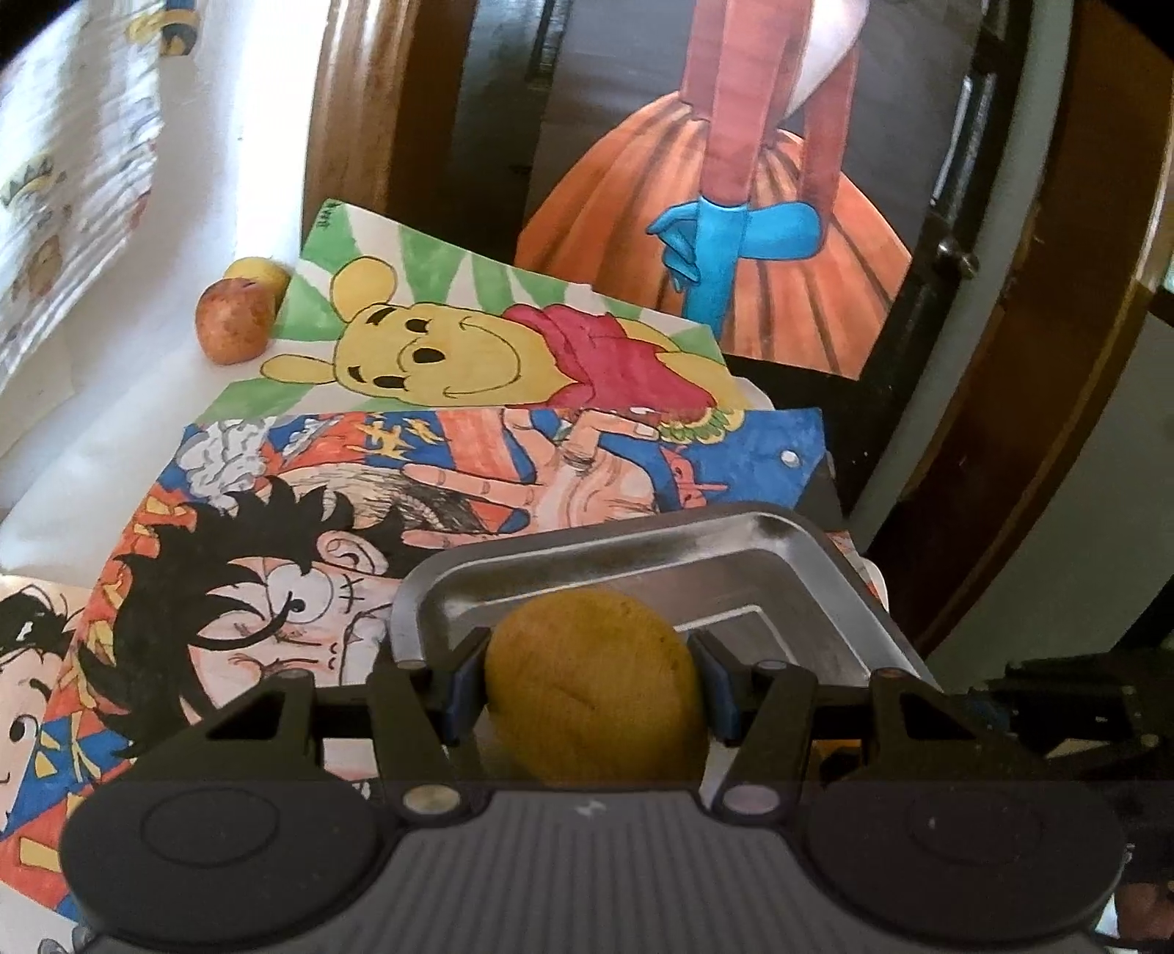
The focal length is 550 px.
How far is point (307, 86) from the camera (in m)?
0.294
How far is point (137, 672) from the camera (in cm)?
14.4
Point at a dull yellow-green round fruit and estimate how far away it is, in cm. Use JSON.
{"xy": [593, 687], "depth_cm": 11.4}
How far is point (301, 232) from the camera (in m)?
0.375
